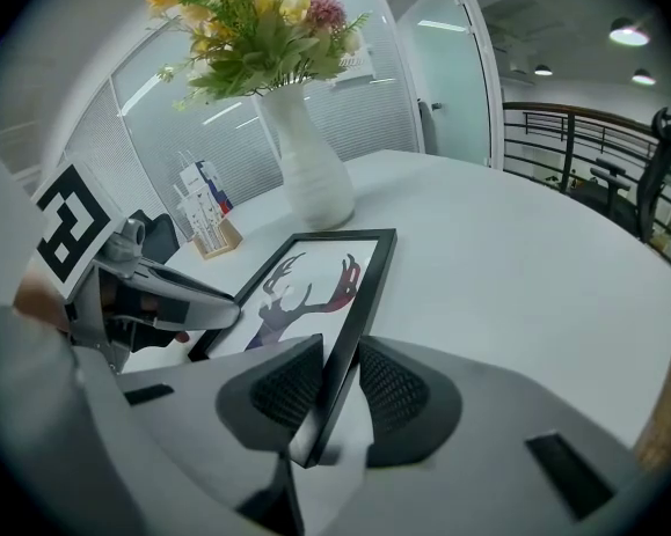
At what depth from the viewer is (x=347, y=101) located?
95.0cm

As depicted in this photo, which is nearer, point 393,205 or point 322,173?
point 322,173

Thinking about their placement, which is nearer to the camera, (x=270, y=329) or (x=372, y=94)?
(x=270, y=329)

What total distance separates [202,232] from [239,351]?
1.081ft

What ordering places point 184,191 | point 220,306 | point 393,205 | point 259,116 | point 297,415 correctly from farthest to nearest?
point 184,191 → point 259,116 → point 393,205 → point 220,306 → point 297,415

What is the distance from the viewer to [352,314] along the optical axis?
0.416 feet

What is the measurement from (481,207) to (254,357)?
0.28 metres

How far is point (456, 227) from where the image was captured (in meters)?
0.17

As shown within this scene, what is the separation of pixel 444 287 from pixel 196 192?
1.484 feet

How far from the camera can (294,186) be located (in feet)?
0.72

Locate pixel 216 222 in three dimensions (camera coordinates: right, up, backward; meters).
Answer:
(-0.254, 0.092, -0.324)

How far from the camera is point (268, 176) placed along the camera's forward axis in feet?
3.97

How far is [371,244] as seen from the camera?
0.538ft

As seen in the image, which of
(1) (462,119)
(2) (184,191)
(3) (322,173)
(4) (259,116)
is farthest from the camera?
(1) (462,119)

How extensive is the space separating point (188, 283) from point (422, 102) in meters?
3.16

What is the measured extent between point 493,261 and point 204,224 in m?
0.48

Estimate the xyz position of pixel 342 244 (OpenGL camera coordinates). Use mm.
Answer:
(7, 24, -181)

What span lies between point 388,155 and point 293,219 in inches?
20.09

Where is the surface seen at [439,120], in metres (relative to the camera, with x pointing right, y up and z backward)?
(1.400, 1.962, -1.664)

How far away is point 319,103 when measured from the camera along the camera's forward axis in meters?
0.94

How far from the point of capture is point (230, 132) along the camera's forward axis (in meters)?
0.95

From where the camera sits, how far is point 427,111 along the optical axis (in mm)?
1748
